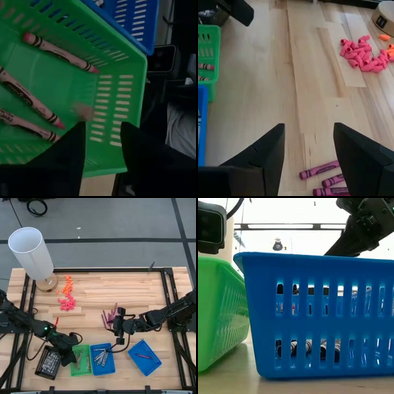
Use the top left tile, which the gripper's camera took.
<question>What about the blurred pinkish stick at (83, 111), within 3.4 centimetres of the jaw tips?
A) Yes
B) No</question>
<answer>B</answer>
